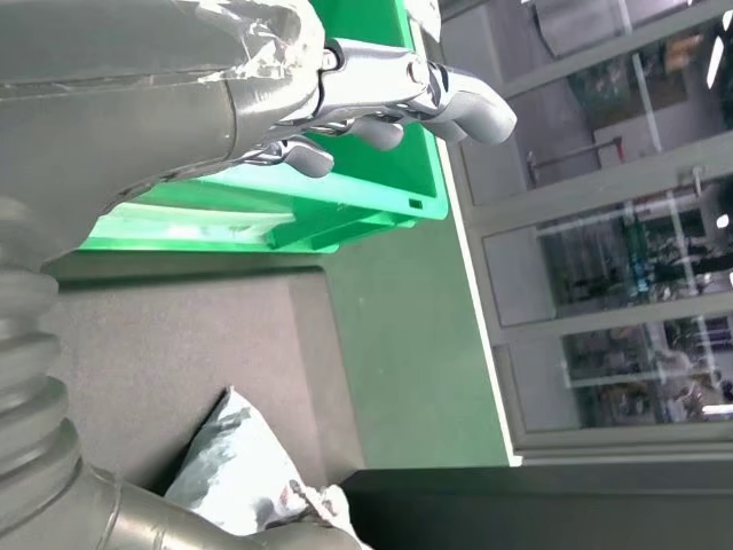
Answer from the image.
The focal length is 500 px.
Of the point at <479, 524> and the point at <606, 512>, the camera is closer to the point at <606, 512>.
Checking the point at <621, 179> against the point at <97, 377>, the one with less depth is the point at <97, 377>.
From the viewpoint, the point at <641, 177> is farther than the point at <661, 495> by approximately 178.2 centimeters.
The distance between the lens and the point at <100, 356> is 21.9 centimeters.
The vector from the point at <606, 512> to the point at <100, 356> has a length of 24.2 centimeters.
The point at <661, 495> and the point at <641, 177> sit about 211.1 centimeters from each other.
